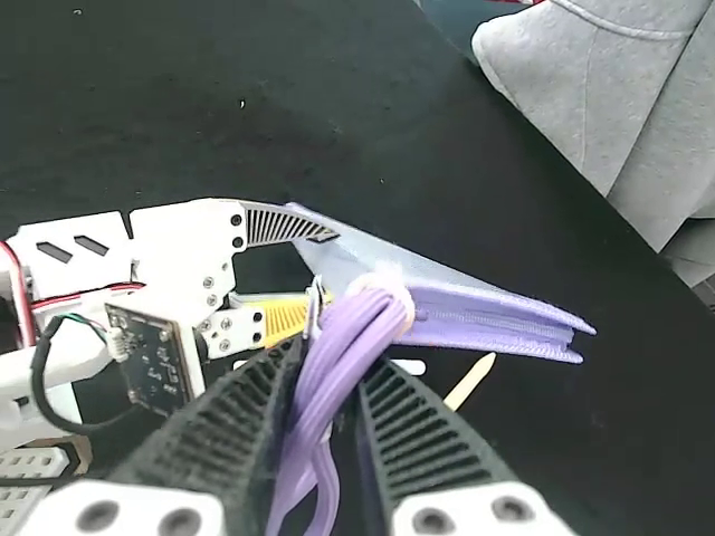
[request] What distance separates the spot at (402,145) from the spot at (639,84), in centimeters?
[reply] Roughly 21.4 cm
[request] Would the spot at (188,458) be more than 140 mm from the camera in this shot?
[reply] No
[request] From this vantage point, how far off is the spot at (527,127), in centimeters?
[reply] Roughly 51.6 cm
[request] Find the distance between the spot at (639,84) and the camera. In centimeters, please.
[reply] Roughly 45.1 cm
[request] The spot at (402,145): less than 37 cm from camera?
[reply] No
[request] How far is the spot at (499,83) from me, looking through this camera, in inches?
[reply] Roughly 20.7 in
